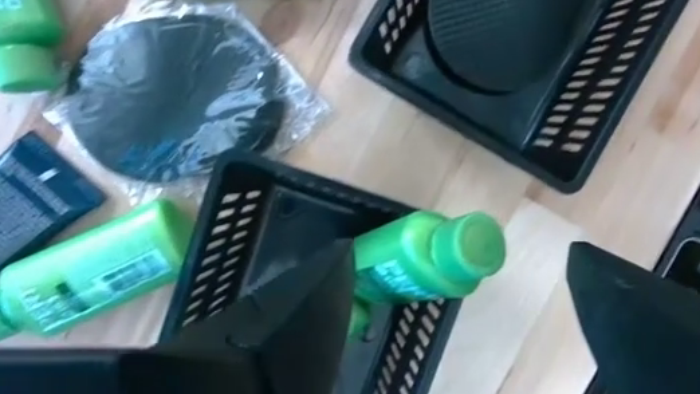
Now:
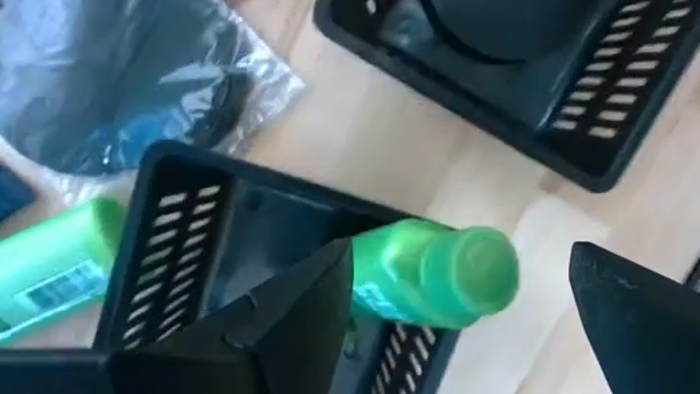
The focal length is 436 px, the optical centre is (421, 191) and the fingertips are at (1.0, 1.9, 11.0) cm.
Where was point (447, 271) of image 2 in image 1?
[453, 246]
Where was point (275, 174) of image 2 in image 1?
[315, 177]
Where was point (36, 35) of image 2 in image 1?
[120, 69]
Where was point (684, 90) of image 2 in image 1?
[639, 114]
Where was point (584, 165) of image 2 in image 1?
[557, 172]
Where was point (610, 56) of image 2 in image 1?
[578, 88]
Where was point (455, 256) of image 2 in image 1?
[459, 234]
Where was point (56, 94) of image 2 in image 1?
[132, 115]
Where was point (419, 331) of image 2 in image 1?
[425, 312]
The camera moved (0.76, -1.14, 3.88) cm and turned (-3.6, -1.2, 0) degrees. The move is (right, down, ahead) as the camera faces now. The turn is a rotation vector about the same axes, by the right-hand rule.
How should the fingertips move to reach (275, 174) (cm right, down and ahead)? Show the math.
Match in image 1: (315, 177)
Lens distortion: small
With the camera's turn undone = (315, 177) rotated by (3.6, 1.2, 0) degrees = (324, 150)
Parallax in x = 324 - 275 = 49 px
Pixels from centre = 324 - 421 = -97 px
Depth = (focal length · move right - pixels from centre · move ahead) / parallax = (436 · 0.76 - (-97) · 3.88) / 49 = (331.36 - (-376.36)) / 49 = 707.72 / 49 = 14.4 cm
Right of the camera = (x - centre x) · depth / focal length = (275 - 421) · 14.4 / 436 = -4.8 cm
Down from the camera = (y - centre y) · depth / focal length = (174 - 191) · 14.4 / 436 = -0.6 cm
From the fingertips = (right, down, depth) - fingertips = (-4.8, -0.6, 14.4) - (1.0, 1.9, 11.0) = (-5.8, -2.5, 3.4) cm
Between the fingers? no
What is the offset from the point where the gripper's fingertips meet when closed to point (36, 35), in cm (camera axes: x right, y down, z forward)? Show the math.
Match in image 1: (120, 69)
Lens distortion: small
With the camera's turn undone = (120, 69) rotated by (3.6, 1.2, 0) degrees = (128, 41)
Parallax in x = 128 - 36 = 92 px
Pixels from centre = 128 - 421 = -293 px
Depth = (focal length · move right - pixels from centre · move ahead) / parallax = (436 · 0.76 - (-293) · 3.88) / 92 = (331.36 - (-1136.84)) / 92 = 1468.2 / 92 = 16.0 cm
Right of the camera ≈ -14.3 cm
Down from the camera ≈ -5.8 cm
From the fingertips = (right, down, depth) - fingertips = (-14.3, -5.8, 16.0) - (1.0, 1.9, 11.0) = (-15.3, -7.7, 5.0) cm
Between the fingers? no
